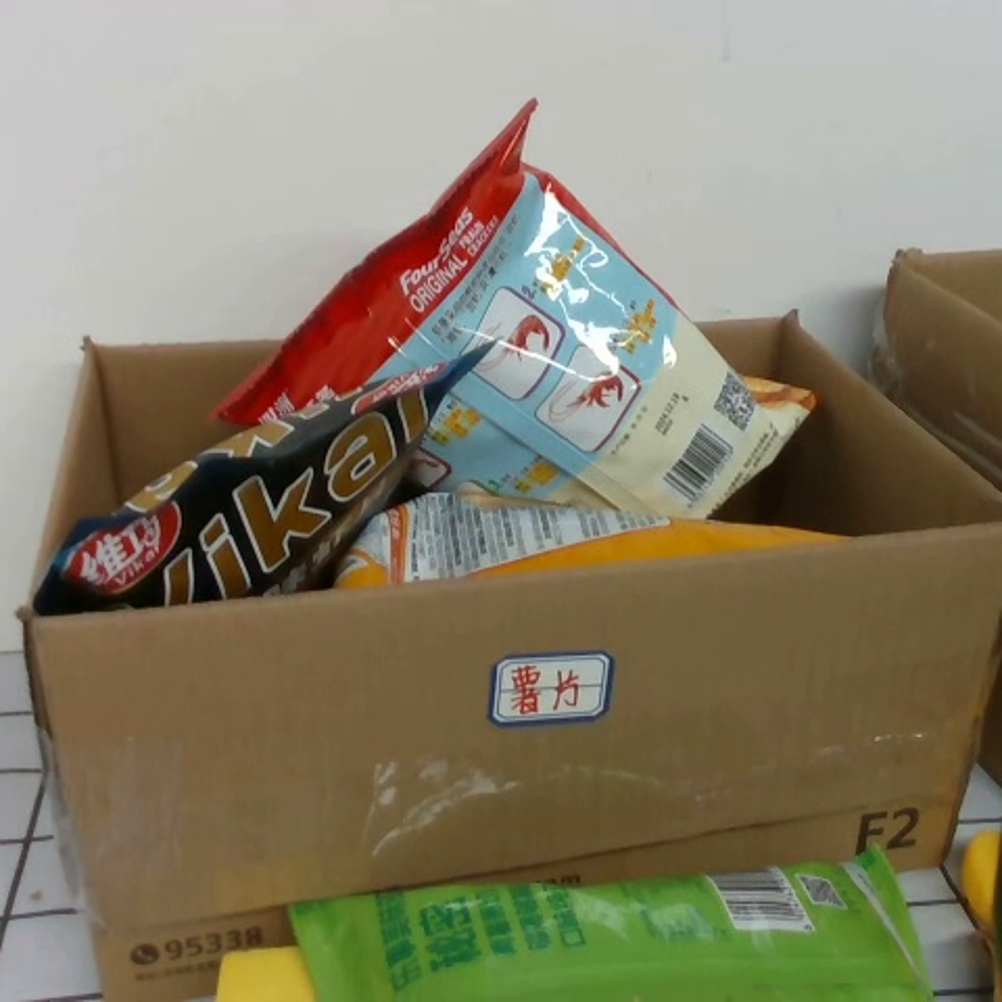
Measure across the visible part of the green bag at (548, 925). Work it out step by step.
Real size ≈ 19.9 cm
Edge pixels: (295, 925), (911, 925)
Size in pixels = 911 - 295 = 616 px
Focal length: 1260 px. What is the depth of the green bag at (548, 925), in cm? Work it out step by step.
Depth = focal length · real size / size in pixels = 1260 · 19.9 / 616 = 40.7 cm
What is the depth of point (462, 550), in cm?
45.0
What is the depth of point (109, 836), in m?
0.363
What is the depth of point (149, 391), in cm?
51.4
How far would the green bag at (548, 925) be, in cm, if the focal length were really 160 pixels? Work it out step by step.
Depth = focal length · real size / size in pixels = 160 · 19.9 / 616 = 5.2 cm
